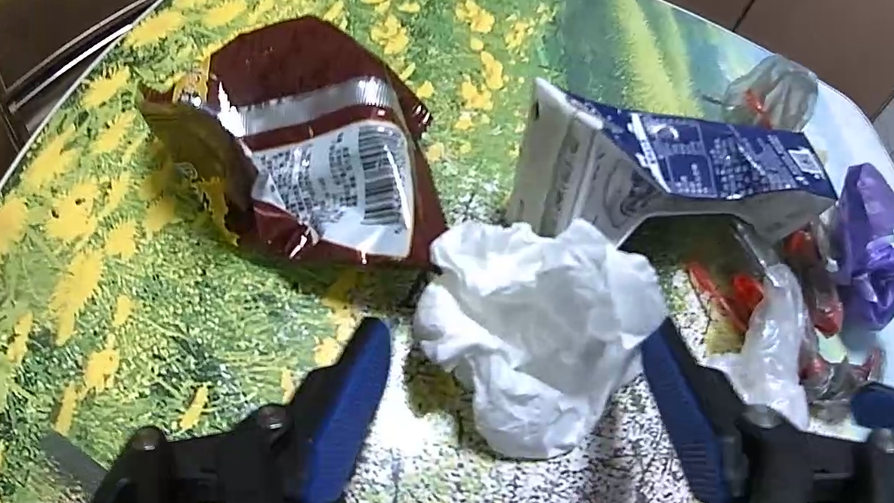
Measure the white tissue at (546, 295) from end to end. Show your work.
Actual span ≈ 4.6 cm
Endpoints: (469, 387), (599, 233)
Span in pixels = √((599 − 469)² + (387 − 233)²) = 202 px
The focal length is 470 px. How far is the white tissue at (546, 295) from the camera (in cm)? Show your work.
Depth = focal length × actual span ÷ span in pixels = 470 × 4.6 ÷ 202 = 10.7 cm
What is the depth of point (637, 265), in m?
0.106
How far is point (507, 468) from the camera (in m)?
0.113
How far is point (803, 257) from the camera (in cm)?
17.5
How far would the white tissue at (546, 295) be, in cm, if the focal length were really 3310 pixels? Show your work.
Depth = focal length × actual span ÷ span in pixels = 3310 × 4.6 ÷ 202 = 75.4 cm
